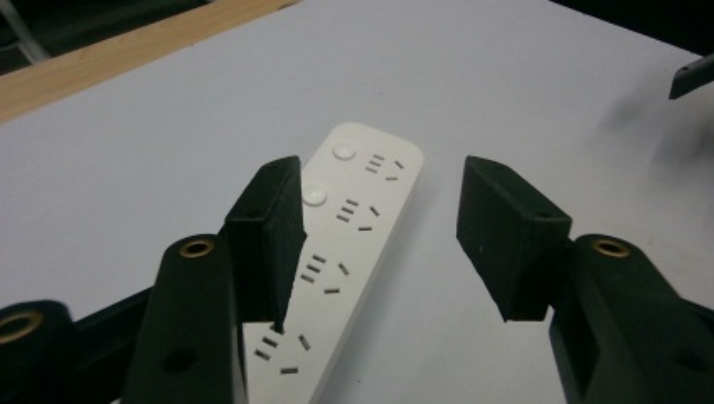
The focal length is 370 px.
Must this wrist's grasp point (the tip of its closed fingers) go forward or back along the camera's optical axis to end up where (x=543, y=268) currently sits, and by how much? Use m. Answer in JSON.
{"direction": "back", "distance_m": 0.031}

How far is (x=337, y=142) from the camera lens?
24.8 cm

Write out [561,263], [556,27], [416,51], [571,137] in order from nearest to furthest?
[561,263] → [571,137] → [416,51] → [556,27]

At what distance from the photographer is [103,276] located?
0.699 ft

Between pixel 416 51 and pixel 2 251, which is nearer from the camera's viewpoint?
pixel 2 251

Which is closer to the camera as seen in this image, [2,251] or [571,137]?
[2,251]

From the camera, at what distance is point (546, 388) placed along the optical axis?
194 mm

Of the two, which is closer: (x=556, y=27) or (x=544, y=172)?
(x=544, y=172)

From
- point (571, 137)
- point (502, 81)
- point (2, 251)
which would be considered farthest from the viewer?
point (502, 81)

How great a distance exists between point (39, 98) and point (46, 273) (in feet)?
0.67

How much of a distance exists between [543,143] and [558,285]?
0.874 feet

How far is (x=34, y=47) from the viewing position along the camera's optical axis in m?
1.38

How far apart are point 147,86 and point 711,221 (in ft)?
1.53

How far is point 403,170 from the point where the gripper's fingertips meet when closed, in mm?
129

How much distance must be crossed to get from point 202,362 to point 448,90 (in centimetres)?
34.3

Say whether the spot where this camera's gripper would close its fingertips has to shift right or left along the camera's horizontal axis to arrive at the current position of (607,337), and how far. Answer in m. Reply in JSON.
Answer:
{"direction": "right", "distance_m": 0.030}

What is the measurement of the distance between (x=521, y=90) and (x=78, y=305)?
0.39m

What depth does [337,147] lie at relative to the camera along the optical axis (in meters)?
0.24

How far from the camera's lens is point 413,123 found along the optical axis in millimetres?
316

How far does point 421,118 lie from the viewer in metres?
0.32

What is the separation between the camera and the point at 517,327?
21.3 centimetres

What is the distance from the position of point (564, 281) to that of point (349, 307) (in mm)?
119

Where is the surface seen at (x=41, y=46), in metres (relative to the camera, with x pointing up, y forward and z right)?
(0.611, 1.421, -1.236)

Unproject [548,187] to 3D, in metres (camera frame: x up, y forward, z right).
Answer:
(0.011, 0.281, 0.147)

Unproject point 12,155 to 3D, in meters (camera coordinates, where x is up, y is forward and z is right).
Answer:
(0.034, 0.262, -0.248)

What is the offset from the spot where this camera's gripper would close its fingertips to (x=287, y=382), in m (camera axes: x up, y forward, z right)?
(-0.077, 0.046, -0.040)

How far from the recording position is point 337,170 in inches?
9.18
